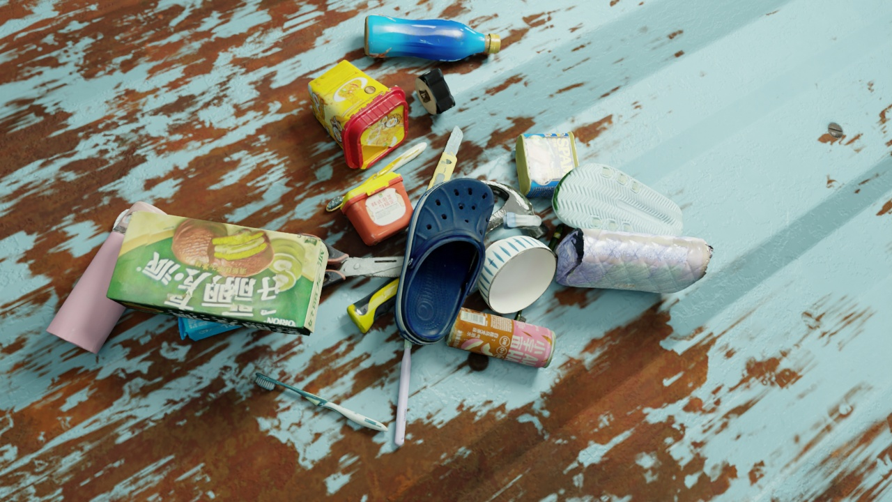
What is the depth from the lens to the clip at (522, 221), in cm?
94.7
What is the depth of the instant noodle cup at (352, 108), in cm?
94.5
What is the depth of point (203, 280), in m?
0.75
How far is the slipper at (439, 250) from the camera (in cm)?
86.0
